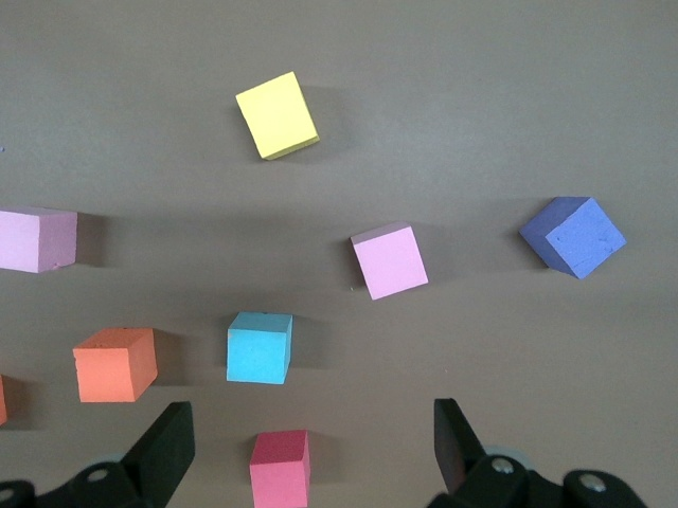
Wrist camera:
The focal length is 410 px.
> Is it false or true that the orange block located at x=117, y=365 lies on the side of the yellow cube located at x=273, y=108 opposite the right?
True.
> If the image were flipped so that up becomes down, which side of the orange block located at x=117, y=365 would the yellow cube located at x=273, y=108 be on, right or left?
Right.
